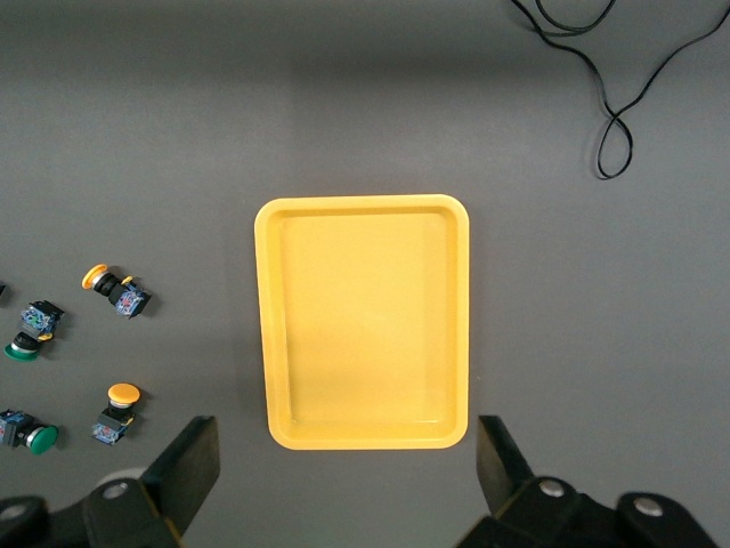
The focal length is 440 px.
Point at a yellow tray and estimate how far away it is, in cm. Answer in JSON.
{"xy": [366, 320], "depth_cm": 59.1}
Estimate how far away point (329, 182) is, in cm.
56.7
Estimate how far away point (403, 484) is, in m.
0.630
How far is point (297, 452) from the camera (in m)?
0.628
